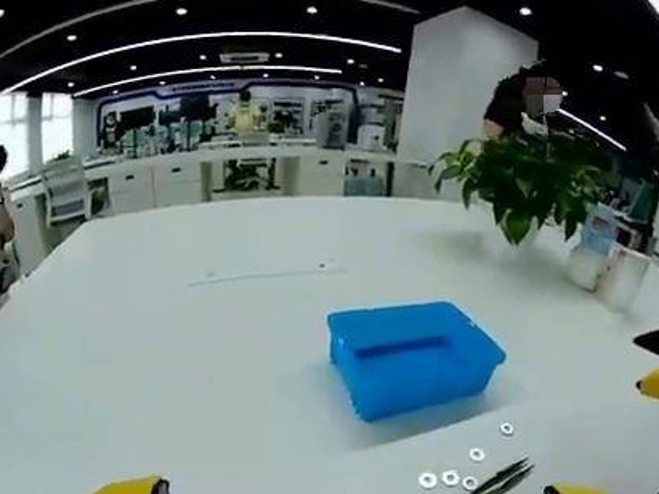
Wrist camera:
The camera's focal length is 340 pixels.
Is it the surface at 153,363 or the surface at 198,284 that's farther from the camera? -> surface at 198,284
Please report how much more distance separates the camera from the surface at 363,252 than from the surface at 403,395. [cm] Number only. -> 40.3
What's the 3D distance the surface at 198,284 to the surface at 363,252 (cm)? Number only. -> 33.0
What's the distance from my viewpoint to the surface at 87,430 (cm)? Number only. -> 23.9
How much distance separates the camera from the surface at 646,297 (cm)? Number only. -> 64.0
